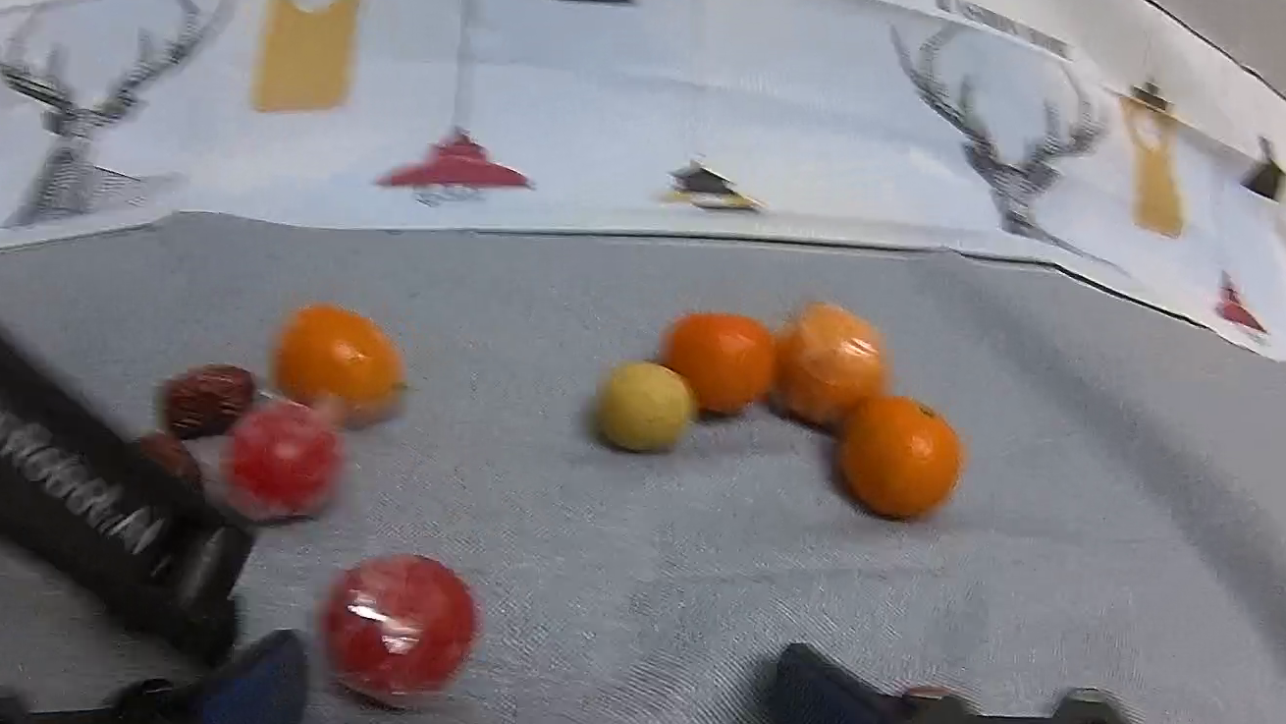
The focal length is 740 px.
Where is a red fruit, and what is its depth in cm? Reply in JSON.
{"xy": [399, 623], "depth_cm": 13.8}
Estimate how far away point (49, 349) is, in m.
0.241
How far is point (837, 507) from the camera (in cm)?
19.5
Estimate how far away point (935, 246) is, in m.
0.344
